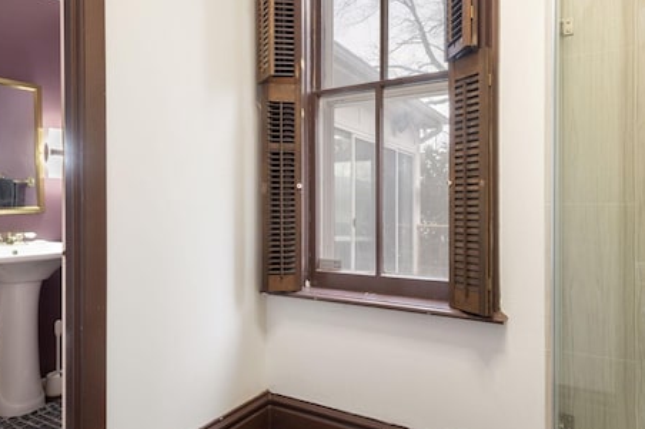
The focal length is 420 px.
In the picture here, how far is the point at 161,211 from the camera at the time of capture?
153cm

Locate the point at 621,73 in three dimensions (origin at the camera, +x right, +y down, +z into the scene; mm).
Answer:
(908, -429, 1179)

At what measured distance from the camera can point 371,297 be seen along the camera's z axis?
172 cm

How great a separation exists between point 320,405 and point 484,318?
84 centimetres

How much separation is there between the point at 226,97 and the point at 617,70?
4.60 ft

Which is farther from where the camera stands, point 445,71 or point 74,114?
point 445,71

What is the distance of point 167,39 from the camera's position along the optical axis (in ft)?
5.00

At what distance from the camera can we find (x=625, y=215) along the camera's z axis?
1.19 metres

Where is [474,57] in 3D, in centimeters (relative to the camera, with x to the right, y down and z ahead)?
(52, -54, 139)

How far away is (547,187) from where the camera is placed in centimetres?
129

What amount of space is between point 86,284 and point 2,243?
61.9 inches

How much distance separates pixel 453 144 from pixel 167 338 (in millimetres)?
1222

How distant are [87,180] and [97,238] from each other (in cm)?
18

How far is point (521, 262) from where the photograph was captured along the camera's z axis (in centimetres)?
135

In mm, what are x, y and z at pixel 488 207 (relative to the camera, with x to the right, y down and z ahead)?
(565, -24, 1370)

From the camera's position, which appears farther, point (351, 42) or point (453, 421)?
point (351, 42)

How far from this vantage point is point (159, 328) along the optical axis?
153cm

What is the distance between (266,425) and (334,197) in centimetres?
106

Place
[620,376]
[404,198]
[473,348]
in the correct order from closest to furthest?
[620,376]
[473,348]
[404,198]

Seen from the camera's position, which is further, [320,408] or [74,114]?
[320,408]

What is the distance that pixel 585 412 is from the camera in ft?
4.17

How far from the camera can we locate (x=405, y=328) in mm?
1609

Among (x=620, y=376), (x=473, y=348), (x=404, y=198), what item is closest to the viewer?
(x=620, y=376)
